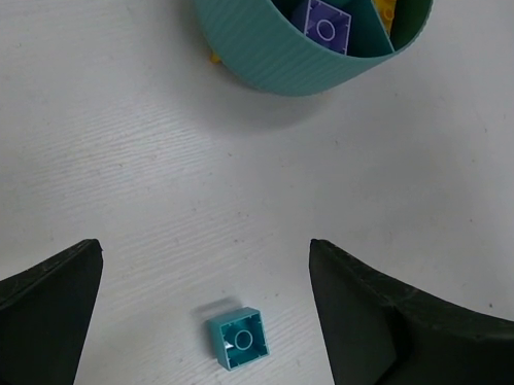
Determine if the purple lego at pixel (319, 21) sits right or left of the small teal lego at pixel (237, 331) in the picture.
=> right
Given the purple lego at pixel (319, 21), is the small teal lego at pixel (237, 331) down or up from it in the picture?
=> down
